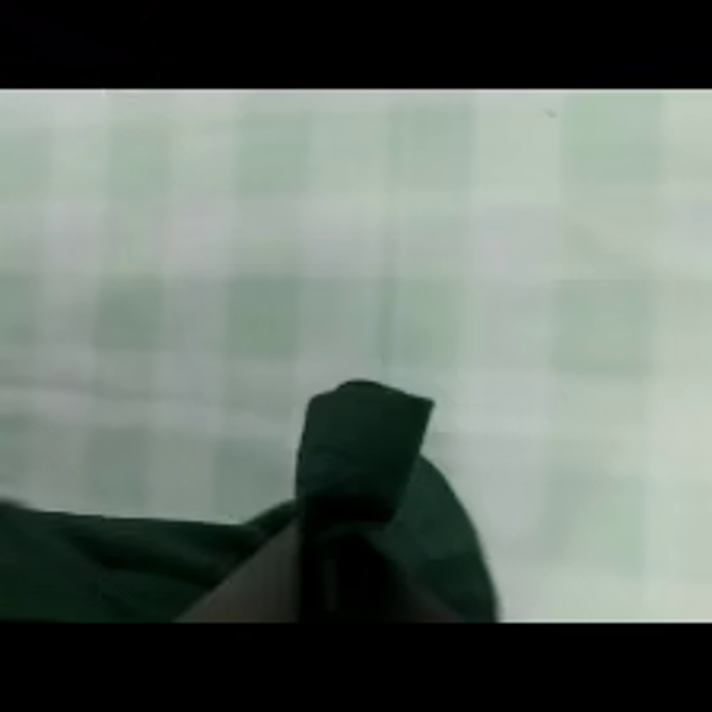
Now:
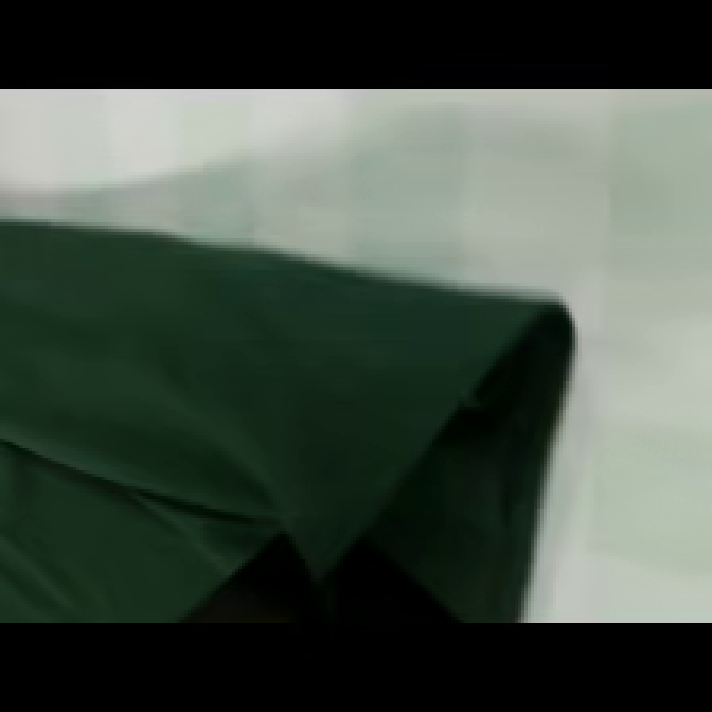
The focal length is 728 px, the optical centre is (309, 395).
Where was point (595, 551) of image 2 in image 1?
out of view
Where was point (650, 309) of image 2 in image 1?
out of view
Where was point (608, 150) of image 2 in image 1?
out of view
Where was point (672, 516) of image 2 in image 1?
out of view
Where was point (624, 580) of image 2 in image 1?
out of view
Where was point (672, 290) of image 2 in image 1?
out of view
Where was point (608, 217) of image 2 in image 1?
out of view
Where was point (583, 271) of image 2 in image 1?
out of view
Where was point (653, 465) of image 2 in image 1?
out of view
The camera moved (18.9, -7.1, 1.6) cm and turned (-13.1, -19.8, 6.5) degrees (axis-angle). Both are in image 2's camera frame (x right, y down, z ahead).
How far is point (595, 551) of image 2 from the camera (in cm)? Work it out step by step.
In image 1: out of view, so can't triangulate
Estimated depth ≈ 20.2 cm
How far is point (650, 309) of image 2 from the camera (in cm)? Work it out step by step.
In image 1: out of view, so can't triangulate
Estimated depth ≈ 18.1 cm
